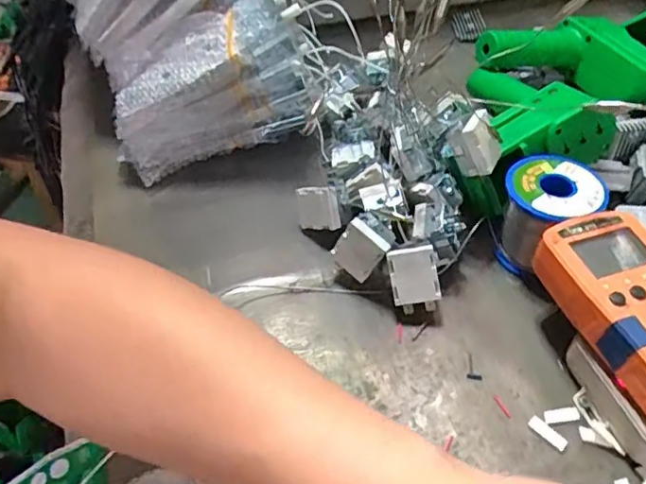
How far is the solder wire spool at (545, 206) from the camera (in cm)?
41.6
